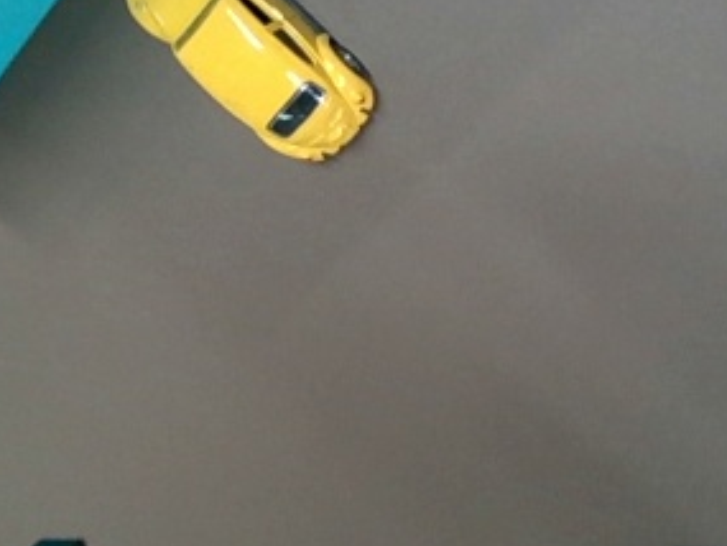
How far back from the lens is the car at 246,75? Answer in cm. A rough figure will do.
The depth is 37 centimetres.
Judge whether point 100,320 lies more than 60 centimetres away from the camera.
Nope.
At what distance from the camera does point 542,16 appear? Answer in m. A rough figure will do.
The depth is 0.37 metres.
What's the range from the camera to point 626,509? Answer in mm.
Approximately 426 millimetres.
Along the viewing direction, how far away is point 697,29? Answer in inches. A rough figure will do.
Maybe 14 inches.
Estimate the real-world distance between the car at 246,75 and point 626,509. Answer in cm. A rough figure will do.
My estimate is 24 centimetres.
